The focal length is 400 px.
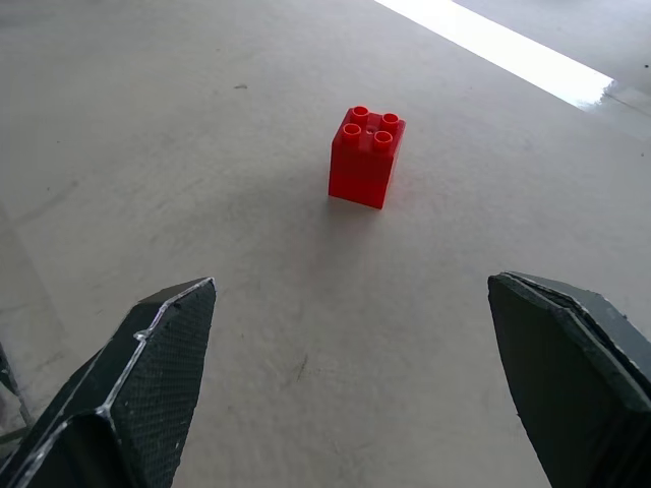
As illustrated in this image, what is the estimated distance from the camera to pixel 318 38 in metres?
0.311

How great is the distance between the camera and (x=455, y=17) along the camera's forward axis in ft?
1.109

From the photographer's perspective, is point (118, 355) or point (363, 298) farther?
point (363, 298)

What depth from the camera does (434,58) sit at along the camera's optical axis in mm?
299

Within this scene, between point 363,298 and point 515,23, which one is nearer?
point 363,298

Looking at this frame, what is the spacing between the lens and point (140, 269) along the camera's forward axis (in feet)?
0.602

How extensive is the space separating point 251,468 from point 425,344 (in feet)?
0.265

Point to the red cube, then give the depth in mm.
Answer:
[366,157], 188 mm

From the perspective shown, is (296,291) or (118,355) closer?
(118,355)

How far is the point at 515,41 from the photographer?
1.042ft

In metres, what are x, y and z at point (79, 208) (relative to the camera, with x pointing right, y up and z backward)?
(-0.125, 0.018, -0.204)

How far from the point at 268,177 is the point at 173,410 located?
161mm

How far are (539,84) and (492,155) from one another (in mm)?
95

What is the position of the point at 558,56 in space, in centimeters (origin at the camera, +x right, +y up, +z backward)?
(18.6, 14.7, -30.6)

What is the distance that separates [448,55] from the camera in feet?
0.993

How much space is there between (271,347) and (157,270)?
0.217 ft

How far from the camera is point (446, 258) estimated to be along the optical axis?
0.190m

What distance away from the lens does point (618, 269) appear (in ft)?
0.615
